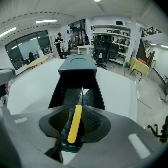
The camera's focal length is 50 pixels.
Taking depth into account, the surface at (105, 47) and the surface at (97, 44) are 25.0 cm apart.
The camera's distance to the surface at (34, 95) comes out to 15.8 cm.
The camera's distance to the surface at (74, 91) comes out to 18.5 cm.
